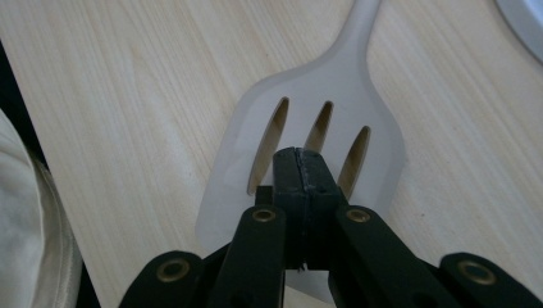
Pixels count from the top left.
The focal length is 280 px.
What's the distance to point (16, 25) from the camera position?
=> 16.5 cm.
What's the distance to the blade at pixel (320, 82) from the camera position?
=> 14.1 cm.
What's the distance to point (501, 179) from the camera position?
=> 13.4 cm.
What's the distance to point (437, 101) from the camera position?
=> 14.1 cm.
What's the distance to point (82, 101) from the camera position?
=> 15.5 cm.
